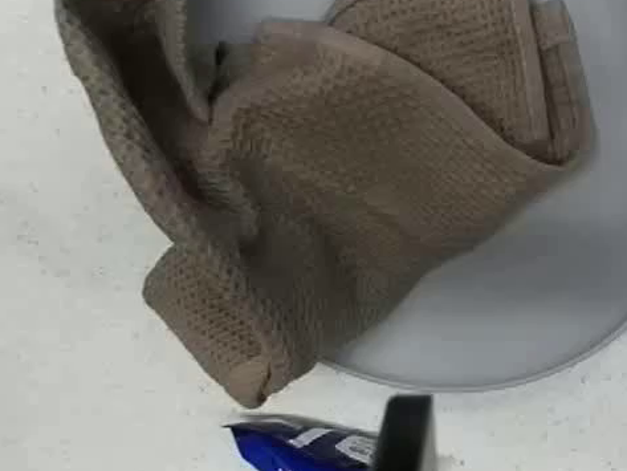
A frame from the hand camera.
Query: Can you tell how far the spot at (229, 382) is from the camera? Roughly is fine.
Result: 44 centimetres
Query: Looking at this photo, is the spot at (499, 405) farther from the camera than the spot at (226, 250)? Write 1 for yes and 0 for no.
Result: 1
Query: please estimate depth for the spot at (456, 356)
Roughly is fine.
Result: 47 centimetres
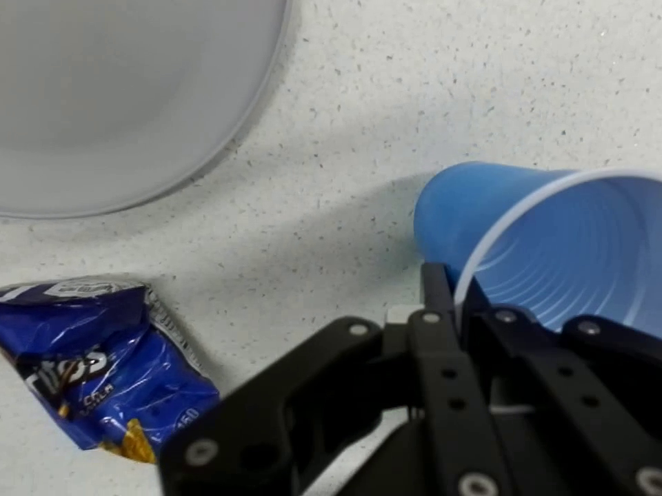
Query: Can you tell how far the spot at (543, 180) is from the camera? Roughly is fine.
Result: 14 centimetres
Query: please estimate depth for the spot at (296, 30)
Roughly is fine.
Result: 25 centimetres
